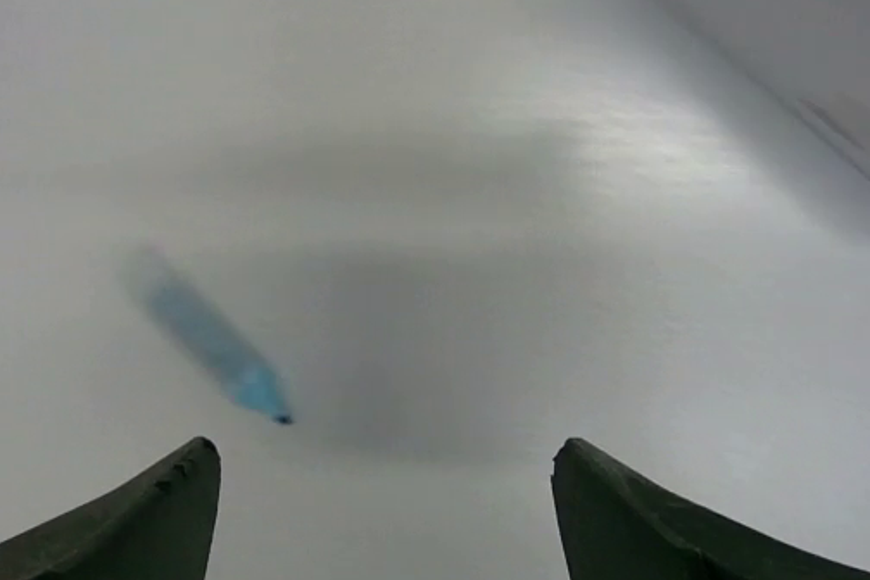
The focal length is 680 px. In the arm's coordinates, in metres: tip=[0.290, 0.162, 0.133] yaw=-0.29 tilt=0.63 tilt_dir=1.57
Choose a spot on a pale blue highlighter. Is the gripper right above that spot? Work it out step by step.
Pale blue highlighter: pixel (170, 297)
Going straight down, the gripper lands at: (461, 319)
Gap right in the picture ≈ -0.135 m
Gap up in the picture ≈ 0.007 m
Picture right, in the arm's axes = (cos(yaw), sin(yaw)) = (cos(-0.29), sin(-0.29)) = (0.958, -0.286)
Picture up, in the arm's axes = (-sin(yaw), cos(yaw)) = (0.286, 0.958)
Move = gap right * picture right + gap up * picture up = -0.135 * (0.958, -0.286) + 0.007 * (0.286, 0.958) = (-0.127, 0.045) m
Goal = tip + move = (0.290, 0.162) + (-0.127, 0.045) = (0.163, 0.207) m
Length of the move = sqrt((-0.127)^2 + 0.045^2) = 0.135 m
Lined up (within 0.02 m)? 0.135 >= 0.02, so no
